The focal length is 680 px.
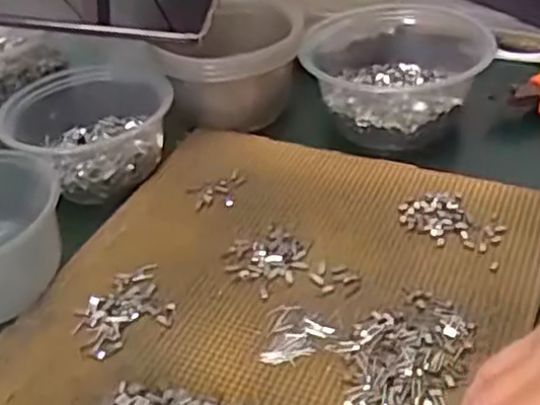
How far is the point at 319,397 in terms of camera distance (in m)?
0.320

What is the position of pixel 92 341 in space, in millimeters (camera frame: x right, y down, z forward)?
(-94, 74, 361)

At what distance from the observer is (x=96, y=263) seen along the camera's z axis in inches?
16.26

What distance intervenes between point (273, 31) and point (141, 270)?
242mm

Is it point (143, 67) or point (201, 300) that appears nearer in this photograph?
point (201, 300)

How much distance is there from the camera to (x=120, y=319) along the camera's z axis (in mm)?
370

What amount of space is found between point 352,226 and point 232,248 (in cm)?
7.5

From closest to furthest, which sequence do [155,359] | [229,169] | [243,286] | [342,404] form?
[342,404] < [155,359] < [243,286] < [229,169]

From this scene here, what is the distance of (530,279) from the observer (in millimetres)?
366

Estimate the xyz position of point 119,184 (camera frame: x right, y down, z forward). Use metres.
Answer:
(-0.101, -0.012, 0.459)

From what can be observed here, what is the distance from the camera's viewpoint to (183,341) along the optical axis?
35.7cm

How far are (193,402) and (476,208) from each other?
0.685 ft

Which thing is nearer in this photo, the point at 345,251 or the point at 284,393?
the point at 284,393

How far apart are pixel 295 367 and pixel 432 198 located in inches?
5.90

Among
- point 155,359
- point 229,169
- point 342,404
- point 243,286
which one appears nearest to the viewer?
point 342,404

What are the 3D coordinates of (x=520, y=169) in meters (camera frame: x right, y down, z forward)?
(0.199, -0.026, 0.536)

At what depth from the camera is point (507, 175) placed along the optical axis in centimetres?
54.5

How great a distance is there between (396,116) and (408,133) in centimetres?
1.6

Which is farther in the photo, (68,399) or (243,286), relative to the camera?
(243,286)

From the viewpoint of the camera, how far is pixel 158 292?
0.386 metres

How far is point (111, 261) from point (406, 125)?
0.221 metres

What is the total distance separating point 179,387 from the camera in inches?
13.04

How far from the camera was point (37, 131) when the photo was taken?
0.529 metres
